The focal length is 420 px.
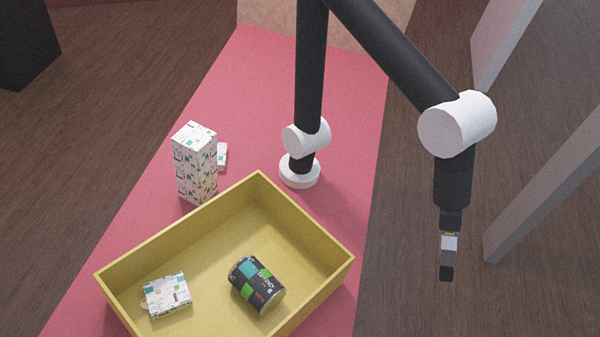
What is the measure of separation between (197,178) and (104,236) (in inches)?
9.70

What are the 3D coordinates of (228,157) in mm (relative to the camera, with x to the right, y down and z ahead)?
(-197, -30, 1137)

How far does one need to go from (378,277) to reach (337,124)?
0.950 m

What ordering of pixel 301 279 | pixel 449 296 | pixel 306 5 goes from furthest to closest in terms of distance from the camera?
pixel 449 296, pixel 301 279, pixel 306 5

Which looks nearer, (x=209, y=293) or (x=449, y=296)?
(x=209, y=293)

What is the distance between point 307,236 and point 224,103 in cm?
54.0

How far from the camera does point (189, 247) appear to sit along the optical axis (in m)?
0.946

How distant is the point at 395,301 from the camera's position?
187.3 cm

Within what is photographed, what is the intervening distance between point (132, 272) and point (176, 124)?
485mm

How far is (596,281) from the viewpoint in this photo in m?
2.094

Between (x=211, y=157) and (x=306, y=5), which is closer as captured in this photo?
(x=306, y=5)

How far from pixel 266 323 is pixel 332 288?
155 mm

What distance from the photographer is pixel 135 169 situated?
7.036ft

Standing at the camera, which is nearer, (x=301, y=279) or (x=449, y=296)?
(x=301, y=279)

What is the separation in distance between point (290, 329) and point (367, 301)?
1106mm

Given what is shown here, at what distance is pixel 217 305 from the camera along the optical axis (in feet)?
2.847

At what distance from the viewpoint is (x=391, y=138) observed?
2564 millimetres

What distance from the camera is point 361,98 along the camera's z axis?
1.383 meters

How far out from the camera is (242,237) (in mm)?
981

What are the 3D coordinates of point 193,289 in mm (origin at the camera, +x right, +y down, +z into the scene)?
(-226, 258, 883)

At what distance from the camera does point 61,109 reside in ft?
7.673

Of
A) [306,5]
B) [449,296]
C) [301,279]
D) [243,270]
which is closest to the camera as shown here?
[306,5]

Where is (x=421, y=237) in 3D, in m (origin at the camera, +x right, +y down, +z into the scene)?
(0.619, 0.349, 2.120)
